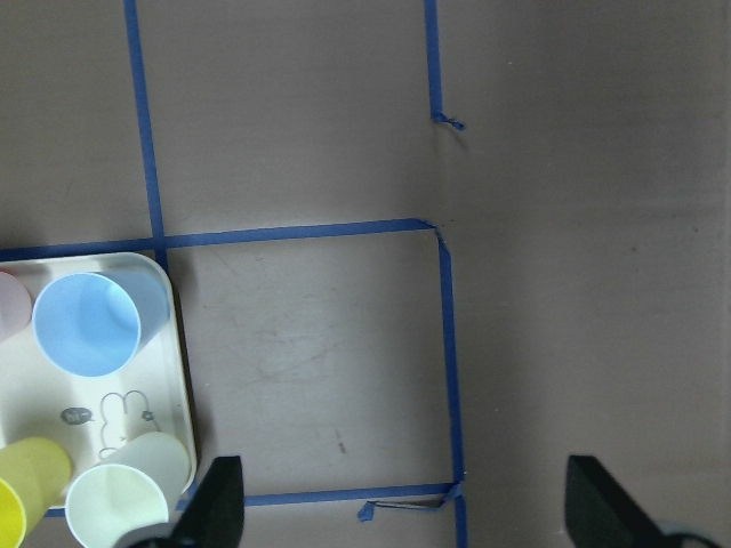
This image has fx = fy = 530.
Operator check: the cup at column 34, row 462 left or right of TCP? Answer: left
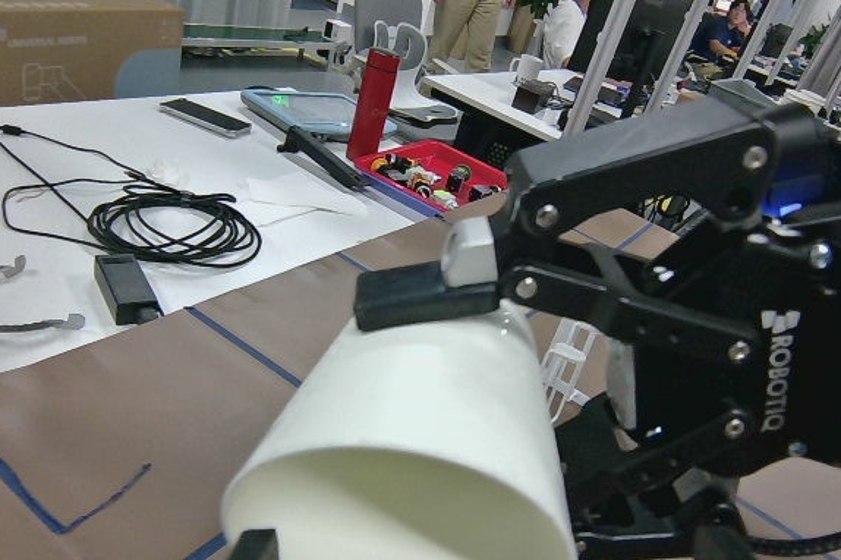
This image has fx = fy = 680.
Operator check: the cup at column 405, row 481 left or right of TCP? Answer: left
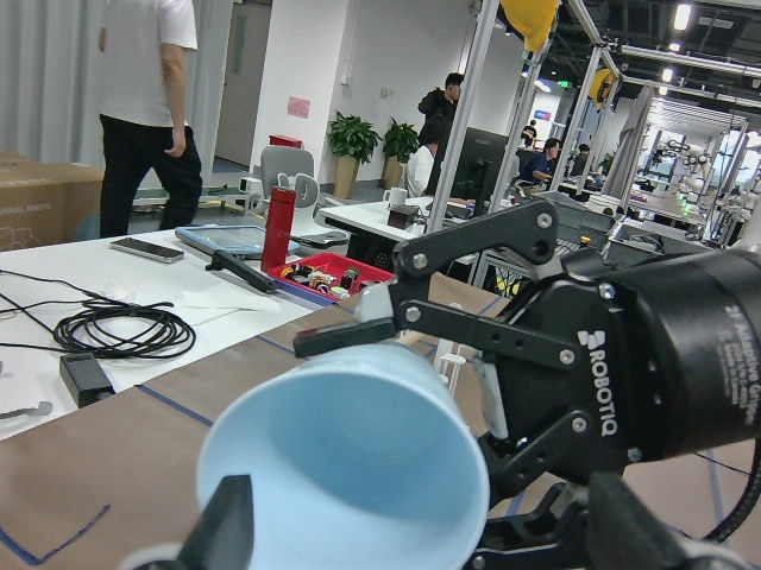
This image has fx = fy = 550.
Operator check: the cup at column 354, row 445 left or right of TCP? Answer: left
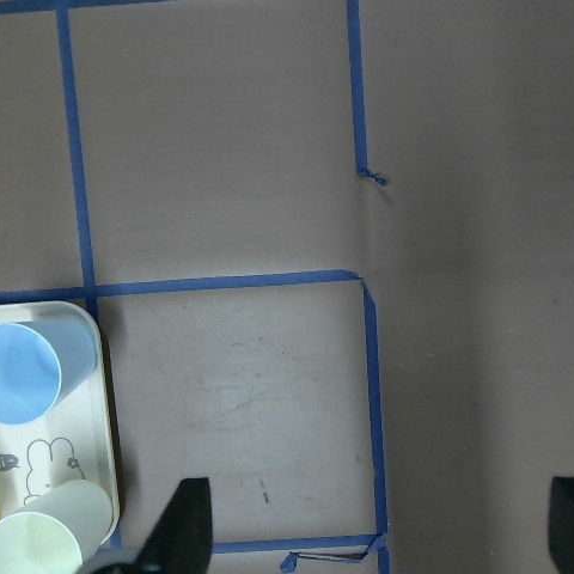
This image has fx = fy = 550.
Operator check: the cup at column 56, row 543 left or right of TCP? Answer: left
